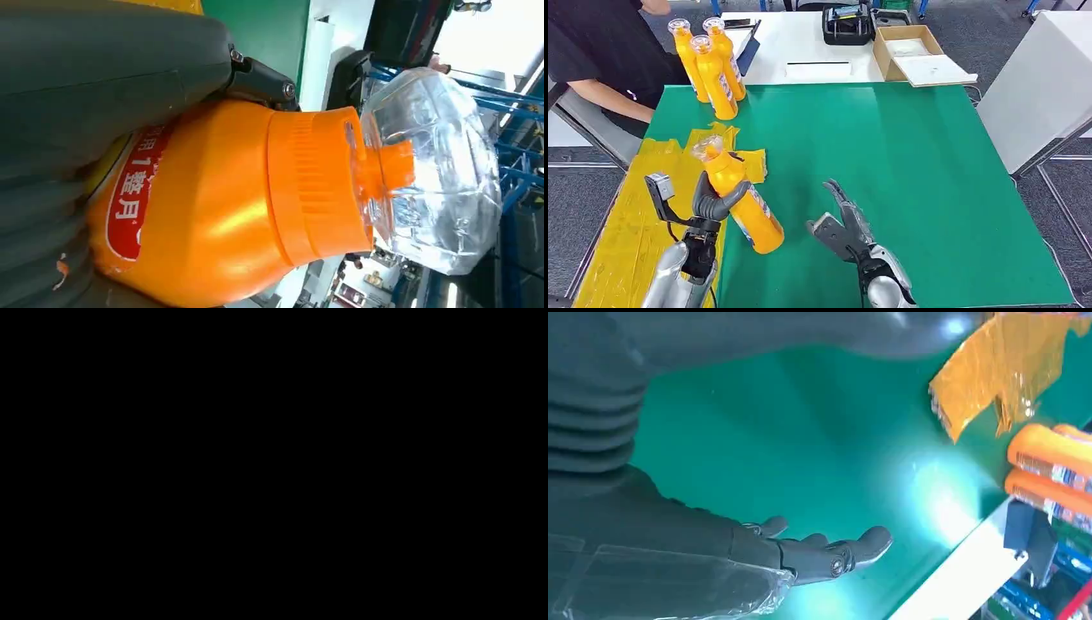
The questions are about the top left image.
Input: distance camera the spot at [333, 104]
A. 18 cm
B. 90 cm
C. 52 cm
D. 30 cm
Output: B
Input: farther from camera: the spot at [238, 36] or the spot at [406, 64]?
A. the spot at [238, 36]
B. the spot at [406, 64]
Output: B
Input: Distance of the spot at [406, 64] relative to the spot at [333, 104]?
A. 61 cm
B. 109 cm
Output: B
